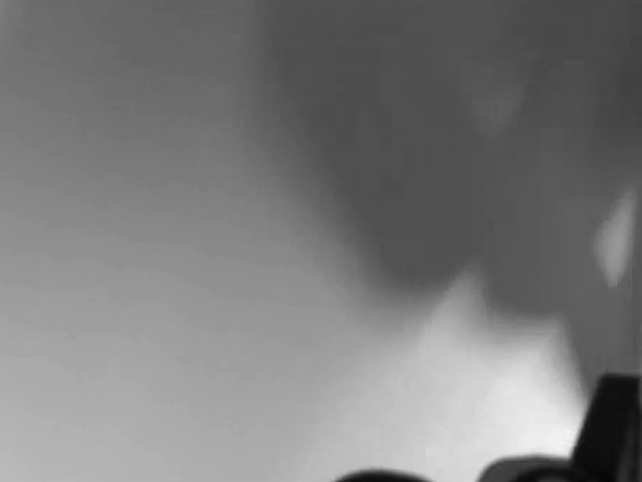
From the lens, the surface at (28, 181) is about 18.0 cm away.
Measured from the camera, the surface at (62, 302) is 18.6 cm away.
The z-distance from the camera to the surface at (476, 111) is 16.2 cm.
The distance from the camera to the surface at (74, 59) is 17.2 cm.
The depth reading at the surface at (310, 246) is 17.4 cm.
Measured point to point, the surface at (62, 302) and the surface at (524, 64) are 8.6 cm apart.
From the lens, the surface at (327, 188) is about 17.1 cm away.
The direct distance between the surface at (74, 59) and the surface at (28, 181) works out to 2.2 cm.
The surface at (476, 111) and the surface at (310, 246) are 3.5 cm apart.
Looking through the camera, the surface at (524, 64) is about 15.9 cm away.
